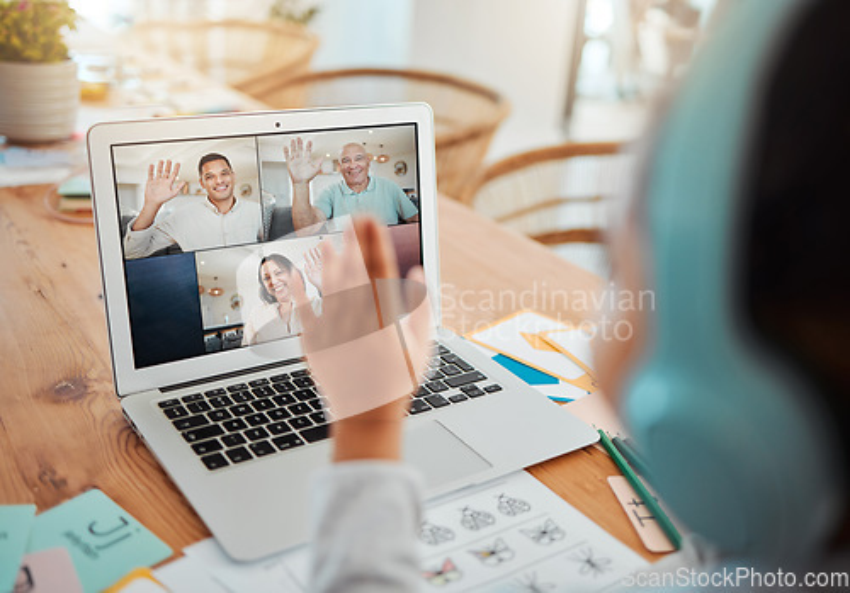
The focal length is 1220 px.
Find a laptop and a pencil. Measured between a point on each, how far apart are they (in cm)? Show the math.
Laptop: pixel (269, 383), depth: about 104.4 cm
Pencil: pixel (641, 491), depth: about 95.0 cm
Difference across the image: about 31.2 cm
Depth difference = 104.4 - 95.0 = 9.4 cm
Straight-line distance = sqrt(difference across the image^2 + depth difference^2) = sqrt(31.2^2 + 9.4^2) = 32.6 cm
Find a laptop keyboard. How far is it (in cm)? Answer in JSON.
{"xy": [294, 410], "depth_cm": 101.2}
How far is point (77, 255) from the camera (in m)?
1.346
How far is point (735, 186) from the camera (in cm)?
62.4
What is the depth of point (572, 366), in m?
1.159
